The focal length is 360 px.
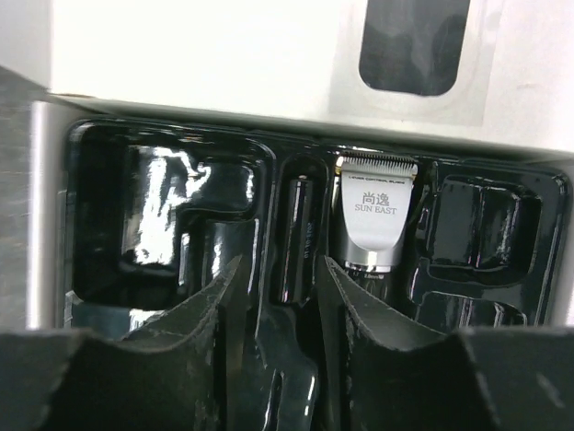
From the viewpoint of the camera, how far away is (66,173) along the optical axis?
17.9 cm

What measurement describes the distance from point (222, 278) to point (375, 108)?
4.08 inches

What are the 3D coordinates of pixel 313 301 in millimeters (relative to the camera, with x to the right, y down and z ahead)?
(14, 46, 192)

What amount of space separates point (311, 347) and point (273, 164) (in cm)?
9.9

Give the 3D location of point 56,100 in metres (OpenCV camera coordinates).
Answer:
(-0.111, -0.055, 0.171)

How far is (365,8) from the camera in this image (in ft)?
0.51

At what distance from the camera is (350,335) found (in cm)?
8.4

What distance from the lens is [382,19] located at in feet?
0.52

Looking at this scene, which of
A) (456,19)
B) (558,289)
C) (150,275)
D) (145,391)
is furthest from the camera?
(150,275)

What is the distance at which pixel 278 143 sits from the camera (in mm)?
177

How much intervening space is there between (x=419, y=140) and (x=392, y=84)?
31 mm

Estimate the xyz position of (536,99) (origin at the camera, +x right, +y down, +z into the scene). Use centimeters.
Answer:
(11.3, -5.2, 16.0)

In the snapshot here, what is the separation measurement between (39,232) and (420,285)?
19.4cm

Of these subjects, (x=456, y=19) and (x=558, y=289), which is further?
(x=558, y=289)

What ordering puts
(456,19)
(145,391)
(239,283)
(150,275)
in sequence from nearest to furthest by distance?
1. (145,391)
2. (239,283)
3. (456,19)
4. (150,275)

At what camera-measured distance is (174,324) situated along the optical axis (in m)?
0.08

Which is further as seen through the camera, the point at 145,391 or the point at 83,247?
the point at 83,247

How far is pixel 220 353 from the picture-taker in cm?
9.1

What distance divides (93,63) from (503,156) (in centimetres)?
20.1

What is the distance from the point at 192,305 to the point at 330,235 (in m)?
0.11

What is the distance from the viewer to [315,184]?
0.18 meters

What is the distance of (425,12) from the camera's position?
15.6 centimetres
